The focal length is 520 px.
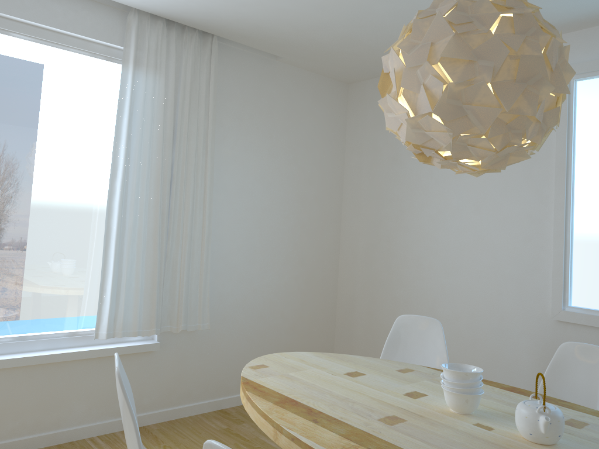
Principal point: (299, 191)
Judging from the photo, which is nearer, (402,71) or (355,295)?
(402,71)

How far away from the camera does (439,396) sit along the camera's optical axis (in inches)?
81.3

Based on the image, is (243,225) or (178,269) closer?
(178,269)

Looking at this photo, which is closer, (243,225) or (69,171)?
(69,171)

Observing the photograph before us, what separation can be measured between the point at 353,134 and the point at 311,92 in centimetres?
55

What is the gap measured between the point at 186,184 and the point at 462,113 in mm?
2366

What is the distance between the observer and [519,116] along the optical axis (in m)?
1.58

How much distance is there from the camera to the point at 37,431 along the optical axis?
9.84 ft

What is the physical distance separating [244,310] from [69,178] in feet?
5.24

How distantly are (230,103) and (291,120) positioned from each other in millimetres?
608

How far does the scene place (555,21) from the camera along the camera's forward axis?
3.13 meters

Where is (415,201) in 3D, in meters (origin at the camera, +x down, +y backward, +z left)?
(0.08, -4.07, -0.91)

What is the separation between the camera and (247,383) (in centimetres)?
209

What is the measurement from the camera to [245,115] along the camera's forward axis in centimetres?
399

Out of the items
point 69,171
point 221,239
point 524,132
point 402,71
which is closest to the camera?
point 524,132

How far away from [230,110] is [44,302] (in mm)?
1806

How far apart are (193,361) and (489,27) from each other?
3.01m

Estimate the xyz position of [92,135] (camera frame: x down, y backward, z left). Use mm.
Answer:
(-362, -3319, 1326)

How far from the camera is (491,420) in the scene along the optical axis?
1.83m

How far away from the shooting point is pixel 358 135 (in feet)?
15.1

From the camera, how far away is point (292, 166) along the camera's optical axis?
14.1ft

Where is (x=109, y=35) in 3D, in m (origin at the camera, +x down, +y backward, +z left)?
(-1.00, -3.30, 1.21)

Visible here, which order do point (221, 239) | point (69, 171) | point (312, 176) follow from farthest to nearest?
point (312, 176) > point (221, 239) > point (69, 171)
